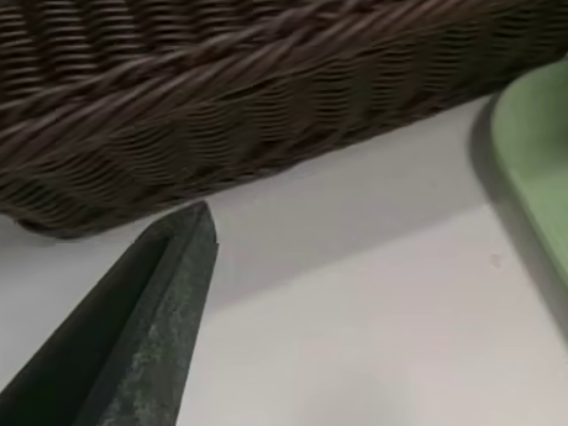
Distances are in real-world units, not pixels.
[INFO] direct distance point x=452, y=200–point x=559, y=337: 67 mm
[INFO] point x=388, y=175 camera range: 309 mm
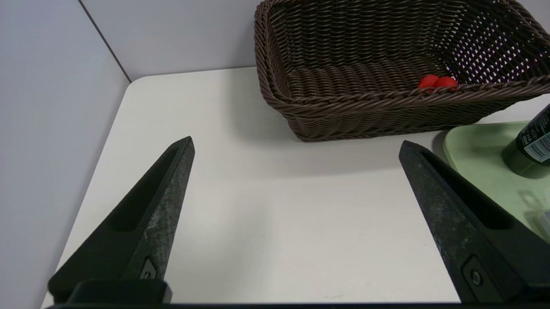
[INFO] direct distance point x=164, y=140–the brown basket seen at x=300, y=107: 209 mm
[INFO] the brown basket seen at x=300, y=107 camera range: 249 mm
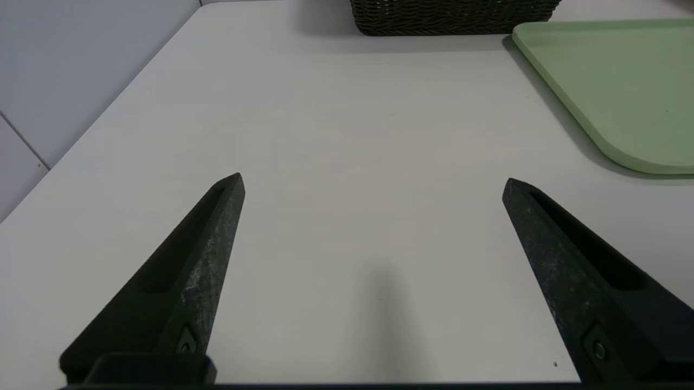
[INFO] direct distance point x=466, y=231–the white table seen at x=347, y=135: 129 mm
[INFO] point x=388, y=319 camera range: 186 mm
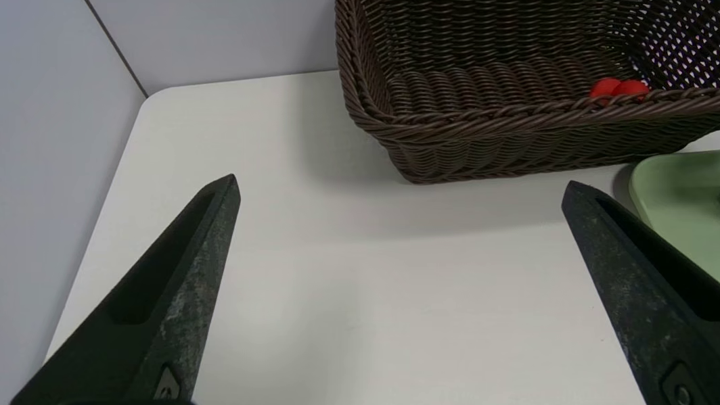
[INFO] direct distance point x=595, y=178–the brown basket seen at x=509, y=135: 114 mm
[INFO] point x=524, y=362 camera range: 269 mm
